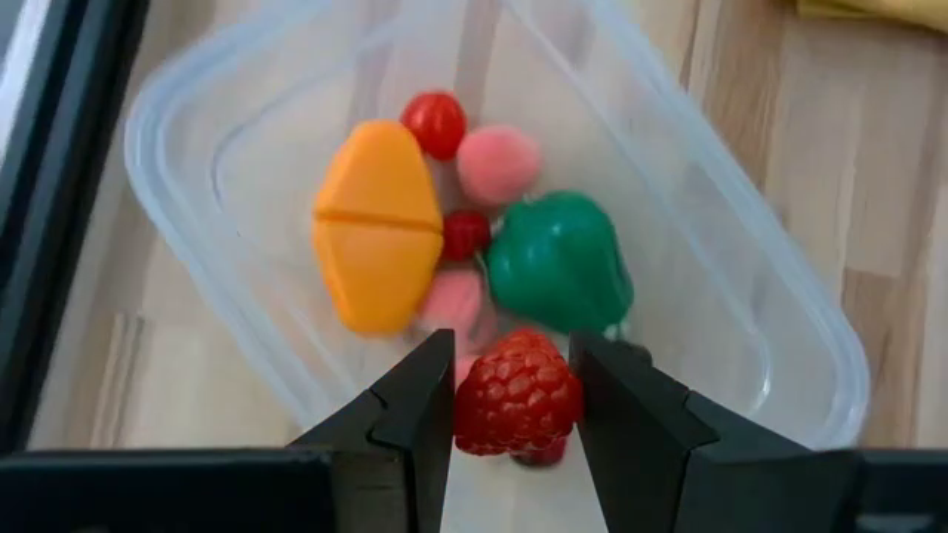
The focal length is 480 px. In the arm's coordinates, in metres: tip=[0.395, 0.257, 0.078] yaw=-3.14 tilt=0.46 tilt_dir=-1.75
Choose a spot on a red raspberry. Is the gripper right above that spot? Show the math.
Red raspberry: at (519, 399)
Spot straight below the gripper: (521, 354)
Error right in the image ≈ -0.003 m
Error up in the image ≈ -0.007 m
Image right, in the arm's axes = (cos(yaw), sin(yaw)) = (cos(-3.14), sin(-3.14)) = (-1.000, -0.002)
Image up, in the arm's axes = (-sin(yaw), cos(yaw)) = (0.002, -1.000)
Move = error right × image right + error up × image up = -0.003 × (-1.000, -0.002) + (-0.007) × (0.002, -1.000) = (0.003, 0.007) m
Target = tip + move = (0.395, 0.257) + (0.003, 0.007) = (0.398, 0.264) m
Distance to move = √(0.003² + 0.007²) = 0.008 m
Lined up (within 0.02 m)? 0.008 < 0.02, so yes
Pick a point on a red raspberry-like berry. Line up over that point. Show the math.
Red raspberry-like berry: at (465, 231)
Spot straight below the gripper: (521, 354)
Error right in the image ≈ -0.008 m
Error up in the image ≈ 0.042 m
Image right, in the arm's axes = (cos(yaw), sin(yaw)) = (cos(-3.14), sin(-3.14)) = (-1.000, -0.002)
Image up, in the arm's axes = (-sin(yaw), cos(yaw)) = (0.002, -1.000)
Move = error right × image right + error up × image up = -0.008 × (-1.000, -0.002) + 0.042 × (0.002, -1.000) = (0.008, -0.042) m
Target = tip + move = (0.395, 0.257) + (0.008, -0.042) = (0.403, 0.215) m
Distance to move = √(0.008² + (-0.042)²) = 0.043 m
Lined up before the move (within 0.02 m)? 0.043 ≥ 0.02, so no
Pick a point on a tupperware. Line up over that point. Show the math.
Tupperware: at (248, 110)
Spot straight below the gripper: (521, 354)
Error right in the image ≈ -0.098 m
Error up in the image ≈ 0.095 m
Image right, in the arm's axes = (cos(yaw), sin(yaw)) = (cos(-3.14), sin(-3.14)) = (-1.000, -0.002)
Image up, in the arm's axes = (-sin(yaw), cos(yaw)) = (0.002, -1.000)
Move = error right × image right + error up × image up = -0.098 × (-1.000, -0.002) + 0.095 × (0.002, -1.000) = (0.098, -0.095) m
Target = tip + move = (0.395, 0.257) + (0.098, -0.095) = (0.493, 0.162) m
Distance to move = √(0.098² + (-0.095)²) = 0.136 m
Lined up before the move (within 0.02 m)? 0.136 ≥ 0.02, so no
